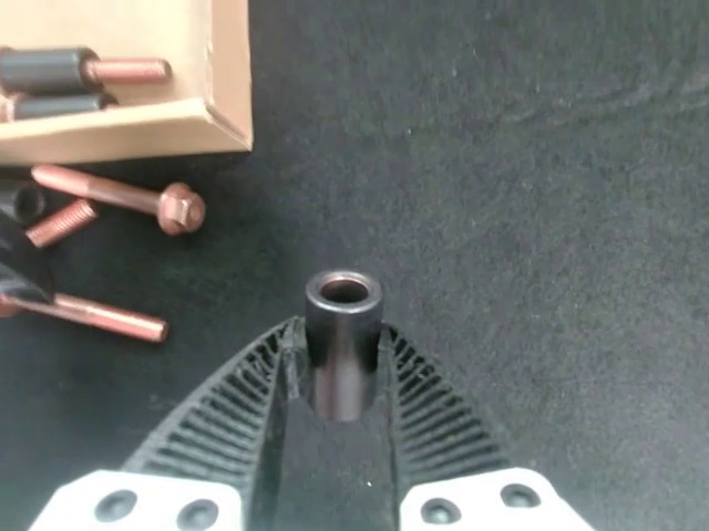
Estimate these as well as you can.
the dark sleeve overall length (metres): 0.042
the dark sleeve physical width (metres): 0.017
